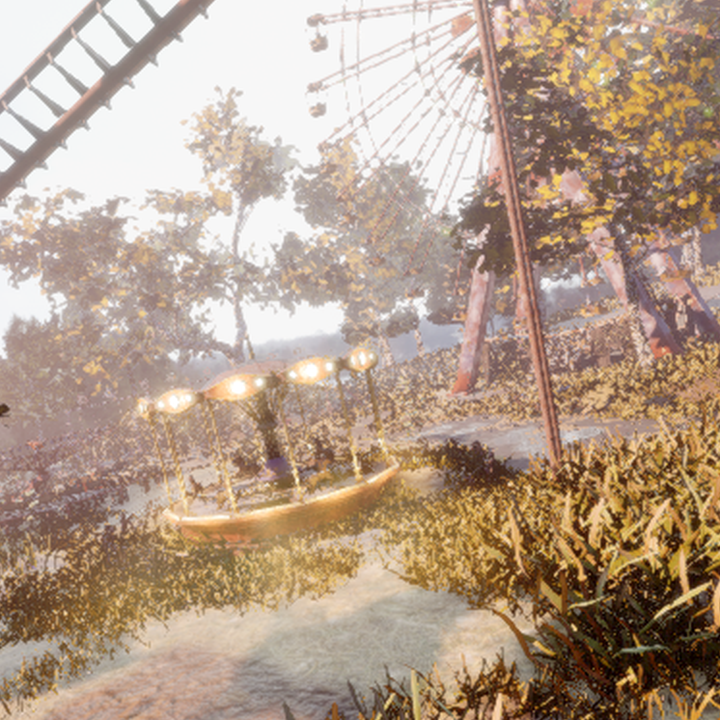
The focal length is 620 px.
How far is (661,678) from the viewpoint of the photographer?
6150mm

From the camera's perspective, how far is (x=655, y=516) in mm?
8436

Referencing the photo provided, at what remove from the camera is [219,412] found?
6295cm

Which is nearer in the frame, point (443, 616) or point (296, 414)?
point (443, 616)

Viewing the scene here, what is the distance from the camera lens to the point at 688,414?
1094 inches

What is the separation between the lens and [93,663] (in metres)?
8.24

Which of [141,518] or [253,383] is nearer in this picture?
[253,383]

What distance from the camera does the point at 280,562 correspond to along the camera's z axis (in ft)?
37.4

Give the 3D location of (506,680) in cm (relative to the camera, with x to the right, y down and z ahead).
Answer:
(144, 320, 602)

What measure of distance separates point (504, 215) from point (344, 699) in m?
31.4

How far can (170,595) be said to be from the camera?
10732 mm

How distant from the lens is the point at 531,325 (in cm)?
1360

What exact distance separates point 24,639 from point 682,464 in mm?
12405

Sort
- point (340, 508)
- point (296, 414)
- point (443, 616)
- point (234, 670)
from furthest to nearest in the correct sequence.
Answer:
point (296, 414) > point (340, 508) > point (443, 616) > point (234, 670)

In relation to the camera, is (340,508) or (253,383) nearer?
(253,383)

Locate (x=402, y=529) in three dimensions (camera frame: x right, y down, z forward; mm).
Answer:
(837, 3597, 12786)

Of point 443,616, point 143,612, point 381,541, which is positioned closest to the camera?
point 443,616

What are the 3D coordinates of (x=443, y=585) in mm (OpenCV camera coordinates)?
(1202, 3392, 9078)

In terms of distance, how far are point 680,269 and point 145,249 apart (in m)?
43.4

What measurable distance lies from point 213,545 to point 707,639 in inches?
538

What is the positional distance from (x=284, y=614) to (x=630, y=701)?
196 inches

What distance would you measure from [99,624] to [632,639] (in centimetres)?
820

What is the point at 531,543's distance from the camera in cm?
986
